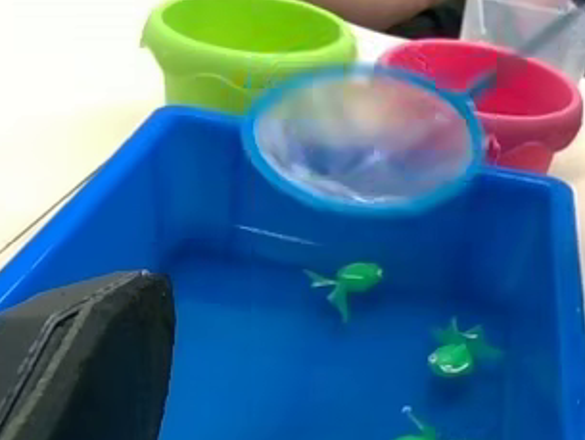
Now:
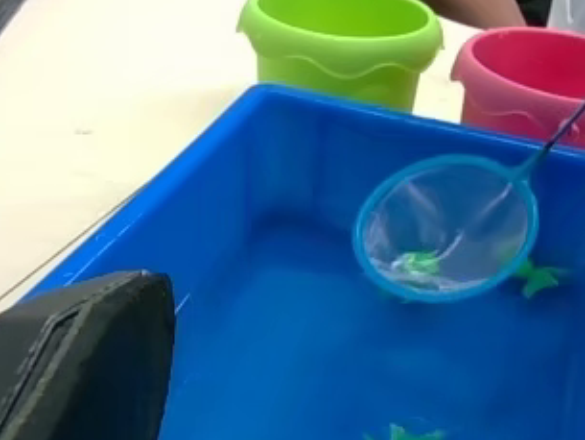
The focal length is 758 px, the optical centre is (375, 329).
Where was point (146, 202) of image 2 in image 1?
[51, 242]
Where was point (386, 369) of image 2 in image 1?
[317, 403]
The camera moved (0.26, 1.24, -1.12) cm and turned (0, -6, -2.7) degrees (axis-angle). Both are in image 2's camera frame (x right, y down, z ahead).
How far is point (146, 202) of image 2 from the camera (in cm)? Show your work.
Same point in image 1: (51, 242)
Lens distortion: small
With the camera's turn undone = (51, 242) rotated by (0, 6, 2.7) degrees = (145, 232)
Parallax in y = 232 - 202 = 30 px
Pixels from centre = 232 - 329 = -97 px
Depth = (focal length * move down - pixels from centre * move ahead) / parallax = (758 * 1.24 - (-97) * (-1.12)) / 30 = (939.92 - 108.64) / 30 = 831.28 / 30 = 27.7 cm
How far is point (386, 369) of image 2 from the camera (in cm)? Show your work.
Same point in image 1: (317, 403)
Lens distortion: small
With the camera's turn undone = (317, 403) rotated by (0, 6, 2.7) degrees = (393, 402)
Parallax in y = 402 - 369 = 33 px
Pixels from centre = 402 - 329 = 73 px
Depth = (focal length * move down - pixels from centre * move ahead) / parallax = (758 * 1.24 - 73 * (-1.12)) / 33 = (939.92 - (-81.76)) / 33 = 1021.68 / 33 = 31.0 cm
